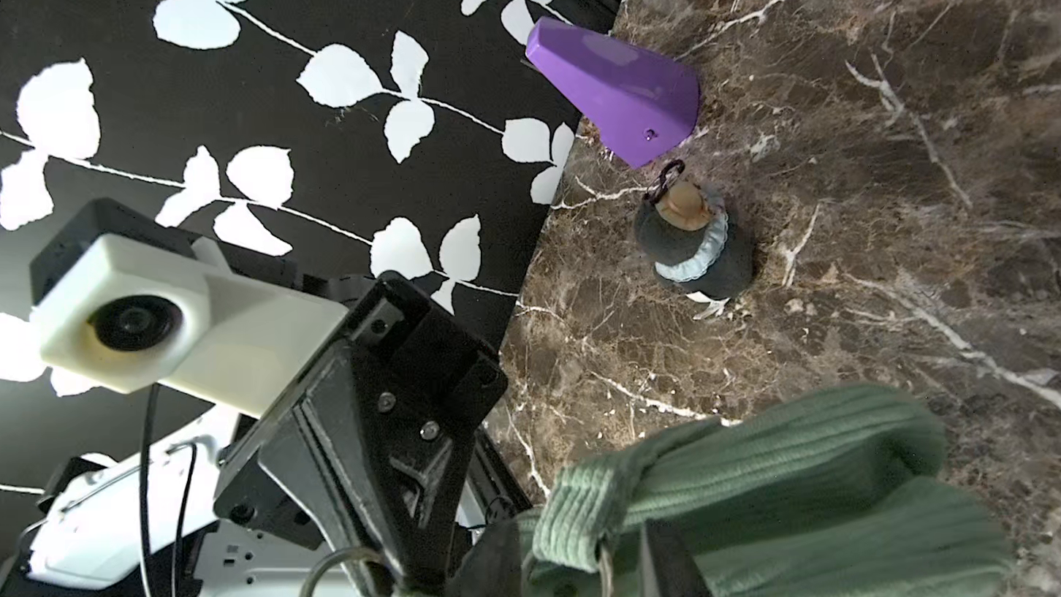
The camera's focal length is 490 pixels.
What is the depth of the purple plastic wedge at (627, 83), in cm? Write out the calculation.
Real size ≈ 16.8 cm
Edges: (577, 26), (680, 142)
Size in the image = √((680 - 577)² + (142 - 26)²) = 155 px
Distance = focal length × real size / size in the image = 490 × 16.8 / 155 = 53.1 cm
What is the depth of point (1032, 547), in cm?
25.4
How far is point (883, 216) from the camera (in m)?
0.364
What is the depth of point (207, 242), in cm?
17.6
